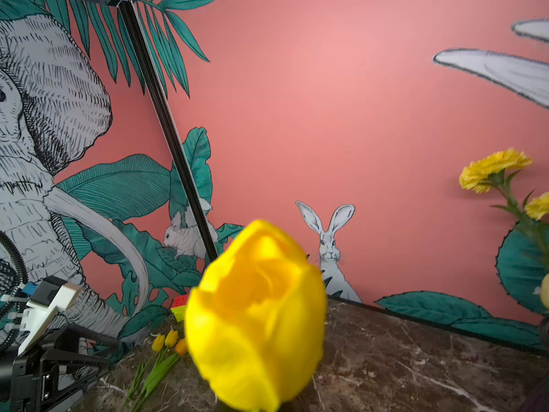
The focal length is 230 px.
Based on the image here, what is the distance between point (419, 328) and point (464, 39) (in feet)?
1.854

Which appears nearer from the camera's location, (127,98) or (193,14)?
(193,14)

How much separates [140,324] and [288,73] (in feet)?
2.863

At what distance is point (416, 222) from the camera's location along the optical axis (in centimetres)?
56.4

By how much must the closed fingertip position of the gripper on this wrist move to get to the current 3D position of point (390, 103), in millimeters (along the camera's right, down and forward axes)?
(244, -248, 410)

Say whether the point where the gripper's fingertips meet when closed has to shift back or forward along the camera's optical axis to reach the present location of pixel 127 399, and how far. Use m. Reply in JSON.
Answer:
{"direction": "back", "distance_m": 0.030}

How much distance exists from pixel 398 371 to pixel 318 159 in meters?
0.482

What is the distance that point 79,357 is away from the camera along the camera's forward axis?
281 millimetres

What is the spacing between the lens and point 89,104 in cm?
62.7

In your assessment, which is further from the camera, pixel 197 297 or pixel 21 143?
pixel 21 143

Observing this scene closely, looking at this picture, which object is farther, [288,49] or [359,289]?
[359,289]

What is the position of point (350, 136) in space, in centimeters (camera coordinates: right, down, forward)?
(17.6, -15.0, 56.2)

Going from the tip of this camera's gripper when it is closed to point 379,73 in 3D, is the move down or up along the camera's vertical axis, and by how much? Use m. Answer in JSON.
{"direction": "up", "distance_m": 0.301}

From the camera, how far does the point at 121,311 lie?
706 millimetres

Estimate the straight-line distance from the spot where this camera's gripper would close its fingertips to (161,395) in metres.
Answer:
0.656

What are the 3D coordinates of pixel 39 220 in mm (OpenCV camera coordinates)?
(-606, 35, 535)

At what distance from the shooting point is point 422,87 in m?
0.470

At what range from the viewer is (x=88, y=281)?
62.7 centimetres

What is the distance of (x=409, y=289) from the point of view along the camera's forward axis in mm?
631

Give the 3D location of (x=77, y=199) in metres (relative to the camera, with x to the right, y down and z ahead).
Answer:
(-0.561, -0.017, 0.602)

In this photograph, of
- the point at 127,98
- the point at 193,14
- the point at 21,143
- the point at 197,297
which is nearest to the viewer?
the point at 197,297

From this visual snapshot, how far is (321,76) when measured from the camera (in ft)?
1.786

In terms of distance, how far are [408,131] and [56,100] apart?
2.824 ft

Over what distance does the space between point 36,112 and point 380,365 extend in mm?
824

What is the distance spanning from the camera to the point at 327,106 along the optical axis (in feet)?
1.846

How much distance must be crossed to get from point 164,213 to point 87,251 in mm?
267

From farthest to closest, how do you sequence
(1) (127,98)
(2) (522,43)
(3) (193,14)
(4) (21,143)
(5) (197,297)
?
(1) (127,98), (3) (193,14), (4) (21,143), (2) (522,43), (5) (197,297)
